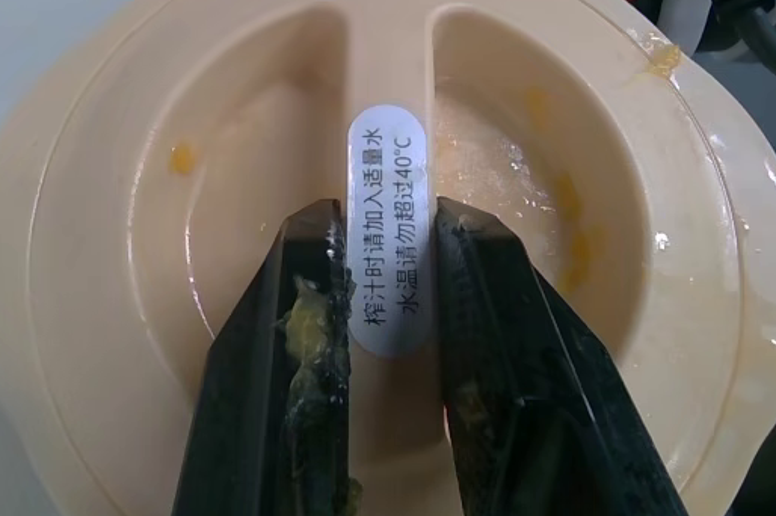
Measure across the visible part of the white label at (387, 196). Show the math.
Real size ≈ 4.1 cm
Edge pixels: (386, 106), (391, 356)
Size in the image = sqrt((391 - 386)^2 + (356 - 106)^2) = 250 px
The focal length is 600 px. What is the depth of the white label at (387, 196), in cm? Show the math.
Depth = focal length * real size / size in the image = 600 * 4.1 / 250 = 9.8 cm
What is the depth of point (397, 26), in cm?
11.4
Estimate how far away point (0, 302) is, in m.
0.097
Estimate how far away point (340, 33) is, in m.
0.115
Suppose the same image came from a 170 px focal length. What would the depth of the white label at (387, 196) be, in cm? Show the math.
Depth = focal length * real size / size in the image = 170 * 4.1 / 250 = 2.8 cm
